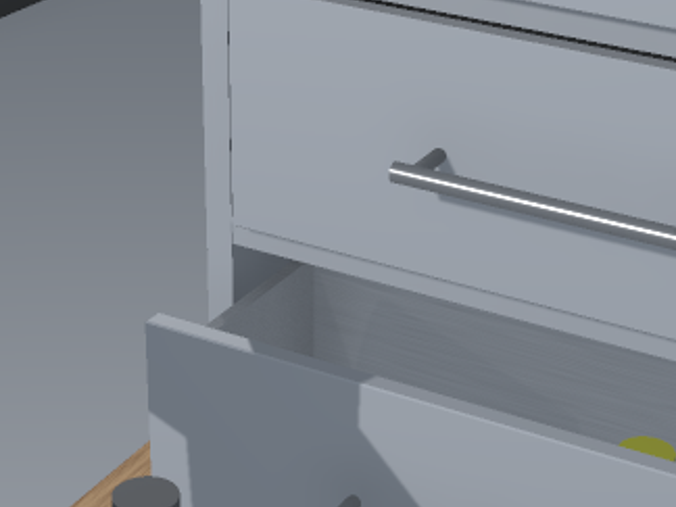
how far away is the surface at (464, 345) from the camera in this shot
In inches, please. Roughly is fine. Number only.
45

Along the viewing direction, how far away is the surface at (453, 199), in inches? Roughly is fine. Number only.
40

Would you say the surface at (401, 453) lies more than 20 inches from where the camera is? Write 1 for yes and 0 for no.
1

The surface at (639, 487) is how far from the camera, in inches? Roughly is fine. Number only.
36

